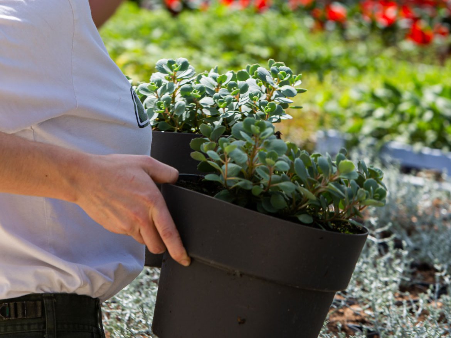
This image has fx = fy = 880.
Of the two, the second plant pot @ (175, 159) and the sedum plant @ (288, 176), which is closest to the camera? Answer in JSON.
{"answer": "sedum plant"}

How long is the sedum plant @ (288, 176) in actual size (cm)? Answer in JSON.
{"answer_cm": 22.8}

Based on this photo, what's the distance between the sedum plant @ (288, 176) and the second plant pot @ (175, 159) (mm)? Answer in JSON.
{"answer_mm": 230}

